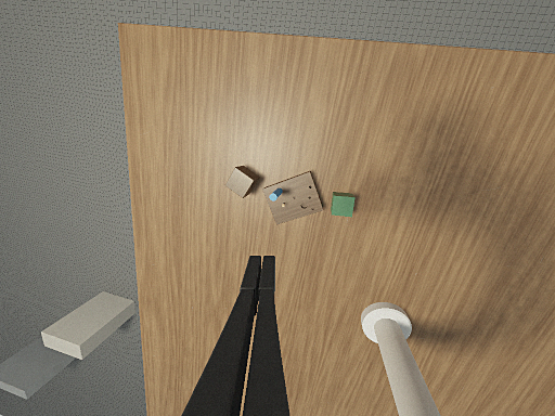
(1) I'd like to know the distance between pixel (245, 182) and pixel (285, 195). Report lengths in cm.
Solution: 8 cm
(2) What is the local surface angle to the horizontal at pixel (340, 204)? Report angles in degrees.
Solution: 0°
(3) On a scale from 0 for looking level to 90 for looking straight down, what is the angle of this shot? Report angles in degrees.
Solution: 70°
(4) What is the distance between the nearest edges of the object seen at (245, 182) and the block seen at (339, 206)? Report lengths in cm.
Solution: 14 cm
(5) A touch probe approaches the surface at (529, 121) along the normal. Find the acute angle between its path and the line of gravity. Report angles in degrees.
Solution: 0°
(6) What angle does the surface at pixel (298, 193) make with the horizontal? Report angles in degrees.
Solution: 1°
